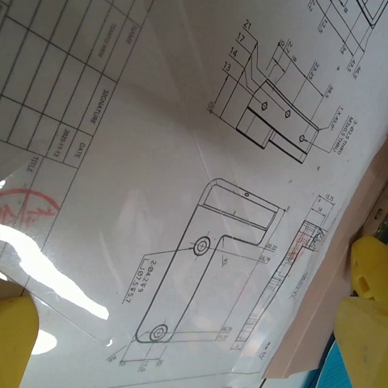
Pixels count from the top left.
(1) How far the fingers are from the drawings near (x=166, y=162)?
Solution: About 45mm.
